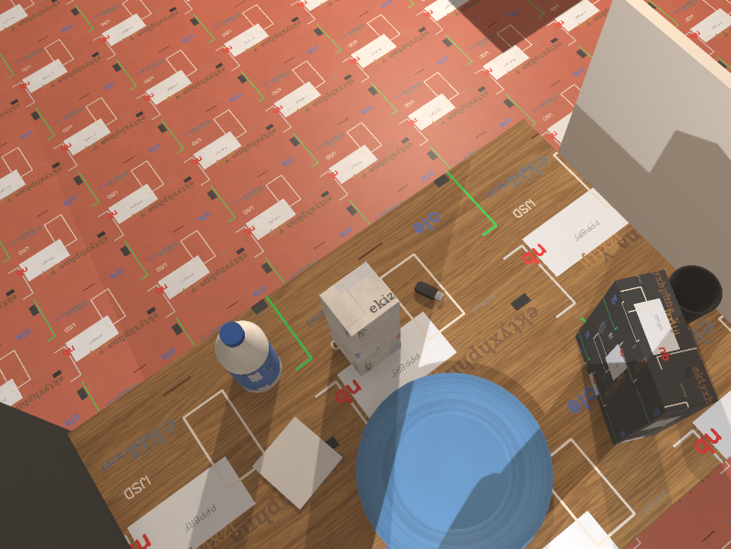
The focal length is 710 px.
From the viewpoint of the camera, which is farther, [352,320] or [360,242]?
[360,242]

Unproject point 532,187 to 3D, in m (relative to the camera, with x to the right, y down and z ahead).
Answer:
(0.270, -0.141, 1.155)

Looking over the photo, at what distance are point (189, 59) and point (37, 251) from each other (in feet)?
2.414

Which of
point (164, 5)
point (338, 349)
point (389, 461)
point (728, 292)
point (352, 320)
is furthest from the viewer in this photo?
point (164, 5)

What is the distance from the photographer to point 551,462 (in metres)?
0.970

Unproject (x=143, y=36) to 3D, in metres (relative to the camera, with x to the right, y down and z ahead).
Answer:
(-0.701, -0.750, 2.251)

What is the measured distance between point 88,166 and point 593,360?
162.0cm

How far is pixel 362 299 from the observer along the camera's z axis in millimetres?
887

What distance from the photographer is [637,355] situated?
2.741ft

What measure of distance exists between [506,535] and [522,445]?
12.2 cm

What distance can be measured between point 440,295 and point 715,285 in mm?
379

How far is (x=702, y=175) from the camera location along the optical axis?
1156 mm

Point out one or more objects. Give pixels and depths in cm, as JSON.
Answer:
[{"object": "cup", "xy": [695, 291], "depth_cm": 101.4}, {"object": "tile", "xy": [297, 462], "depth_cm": 100.7}, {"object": "plate", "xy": [454, 467], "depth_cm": 99.2}, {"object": "USB stick", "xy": [429, 291], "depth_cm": 108.6}]

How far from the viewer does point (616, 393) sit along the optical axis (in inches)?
36.83

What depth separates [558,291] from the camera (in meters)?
1.085

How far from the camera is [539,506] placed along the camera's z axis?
3.123 feet

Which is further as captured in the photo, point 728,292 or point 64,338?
point 64,338

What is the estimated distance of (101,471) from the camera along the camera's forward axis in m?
1.020
